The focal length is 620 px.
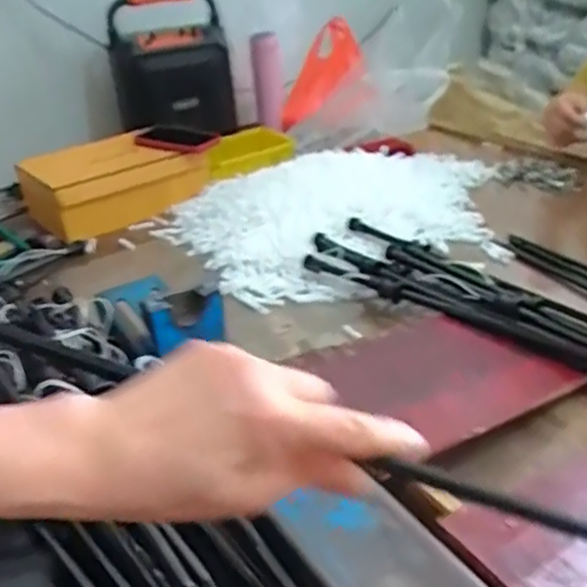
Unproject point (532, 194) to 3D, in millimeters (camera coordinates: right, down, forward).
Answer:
(409, -170, 1068)

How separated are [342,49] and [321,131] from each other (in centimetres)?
21.9

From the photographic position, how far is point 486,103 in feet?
5.271

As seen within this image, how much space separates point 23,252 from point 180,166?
0.981ft

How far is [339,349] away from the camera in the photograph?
2.019ft

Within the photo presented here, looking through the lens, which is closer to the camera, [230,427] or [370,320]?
[230,427]

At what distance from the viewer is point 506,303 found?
715 mm

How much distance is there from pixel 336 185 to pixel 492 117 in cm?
80.0

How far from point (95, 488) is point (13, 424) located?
50 mm

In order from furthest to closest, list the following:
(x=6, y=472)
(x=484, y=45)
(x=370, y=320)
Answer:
(x=484, y=45) > (x=370, y=320) > (x=6, y=472)

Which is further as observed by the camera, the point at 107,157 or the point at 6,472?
the point at 107,157

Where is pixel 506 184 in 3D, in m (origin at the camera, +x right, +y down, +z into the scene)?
(0.369, -0.189, 1.082)

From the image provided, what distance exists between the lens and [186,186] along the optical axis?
1.095m

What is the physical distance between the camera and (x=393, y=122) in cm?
115.8

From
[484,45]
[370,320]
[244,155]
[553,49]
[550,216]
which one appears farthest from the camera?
[484,45]

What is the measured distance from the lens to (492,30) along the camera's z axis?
1809 mm

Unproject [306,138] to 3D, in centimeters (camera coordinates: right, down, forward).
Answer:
(2.6, -30.9, 124.6)

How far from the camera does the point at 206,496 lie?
25.7 cm

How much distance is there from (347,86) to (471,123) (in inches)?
20.65

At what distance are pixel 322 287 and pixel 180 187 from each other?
1.309 ft

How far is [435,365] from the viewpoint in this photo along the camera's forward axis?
0.613m

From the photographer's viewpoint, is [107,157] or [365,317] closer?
[365,317]

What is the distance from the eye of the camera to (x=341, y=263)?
825 mm
